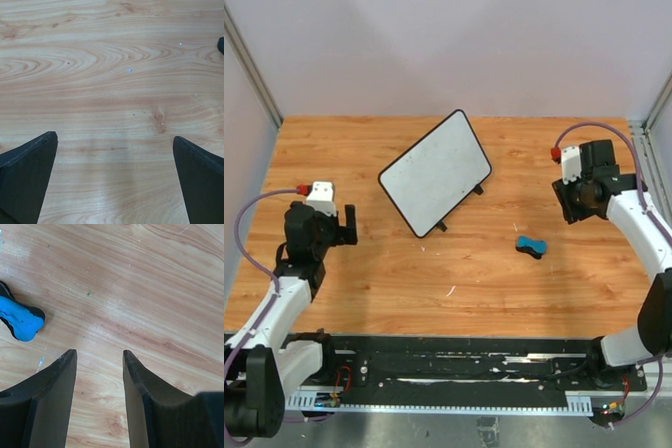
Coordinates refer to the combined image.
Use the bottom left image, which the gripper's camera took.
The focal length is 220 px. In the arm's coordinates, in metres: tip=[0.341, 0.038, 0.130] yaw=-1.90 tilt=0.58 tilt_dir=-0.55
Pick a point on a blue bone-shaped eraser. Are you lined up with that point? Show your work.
Blue bone-shaped eraser: at (7, 310)
Where the gripper would land: (90, 313)
Error right in the picture ≈ -0.087 m
Error up in the picture ≈ 0.013 m
Picture right, in the arm's axes = (cos(yaw), sin(yaw)) = (cos(-1.90), sin(-1.90)) = (-0.323, -0.946)
Picture up, in the arm's axes = (-sin(yaw), cos(yaw)) = (0.946, -0.323)
Move = error right × picture right + error up × picture up = -0.087 × (-0.323, -0.946) + 0.013 × (0.946, -0.323) = (0.040, 0.078) m
Target = tip + move = (0.341, 0.038) + (0.040, 0.078) = (0.381, 0.116) m
Distance to move = √(0.040² + 0.078²) = 0.088 m
Lined up (within 0.02 m)? 0.088 ≥ 0.02, so no
